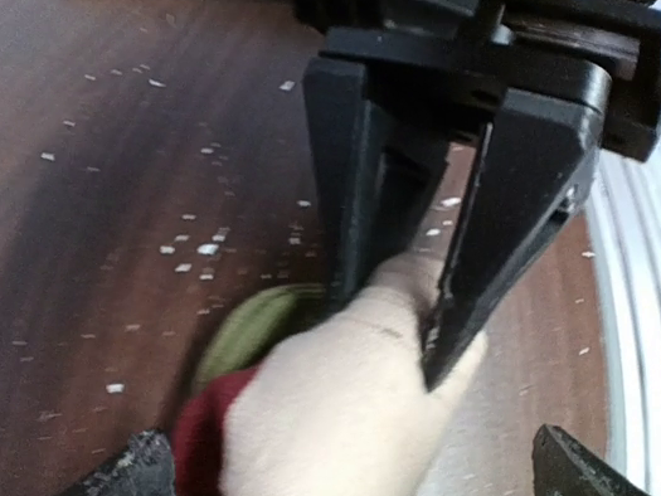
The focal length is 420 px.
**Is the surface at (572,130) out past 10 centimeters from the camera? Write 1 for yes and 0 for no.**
0

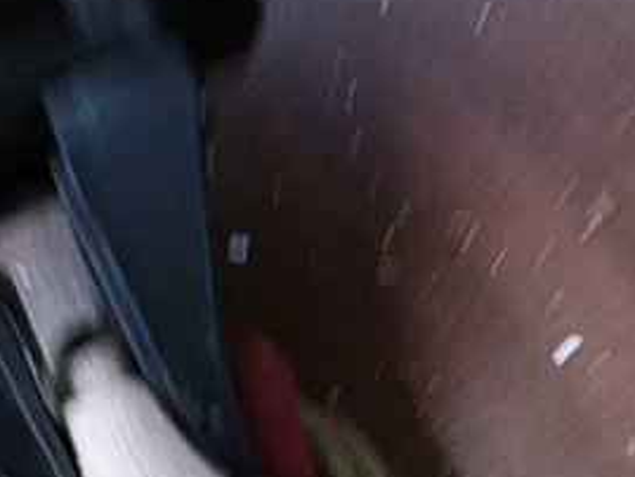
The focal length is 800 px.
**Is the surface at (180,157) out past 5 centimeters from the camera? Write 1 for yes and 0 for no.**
1

